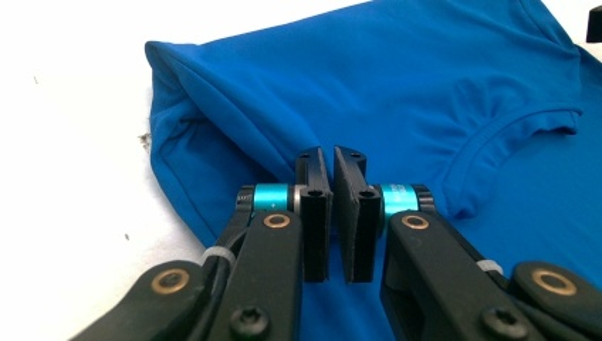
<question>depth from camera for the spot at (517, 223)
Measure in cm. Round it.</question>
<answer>The camera is 16 cm from the spot at (517, 223).</answer>
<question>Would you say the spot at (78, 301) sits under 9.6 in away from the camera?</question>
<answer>Yes</answer>
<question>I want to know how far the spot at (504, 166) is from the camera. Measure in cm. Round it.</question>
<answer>About 18 cm from the camera.</answer>
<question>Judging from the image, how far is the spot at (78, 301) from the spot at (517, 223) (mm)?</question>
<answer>Roughly 195 mm in a straight line.</answer>
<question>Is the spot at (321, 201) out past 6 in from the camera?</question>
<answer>No</answer>
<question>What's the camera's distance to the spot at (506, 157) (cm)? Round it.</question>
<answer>Roughly 18 cm.</answer>
